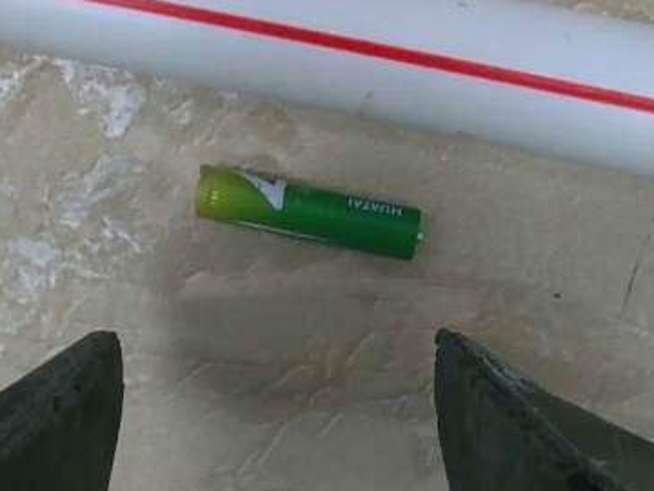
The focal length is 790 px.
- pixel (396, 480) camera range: 0.173 metres.
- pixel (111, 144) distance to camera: 0.156 metres.
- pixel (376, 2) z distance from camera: 0.124 metres.
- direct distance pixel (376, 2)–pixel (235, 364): 0.082 metres.
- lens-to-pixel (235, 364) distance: 0.168 metres.
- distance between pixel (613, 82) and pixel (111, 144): 0.094 metres.
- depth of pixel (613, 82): 0.123 metres.
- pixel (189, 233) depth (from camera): 0.160 metres.
